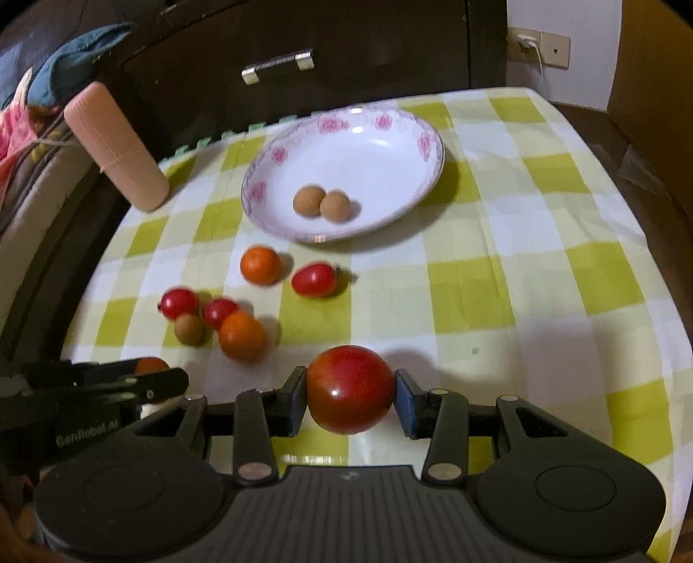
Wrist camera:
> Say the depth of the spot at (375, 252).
It's roughly 24.7 cm from the lens.
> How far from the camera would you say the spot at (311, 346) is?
I'd say 22.2 cm.
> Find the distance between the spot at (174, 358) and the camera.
23.9 cm, roughly.
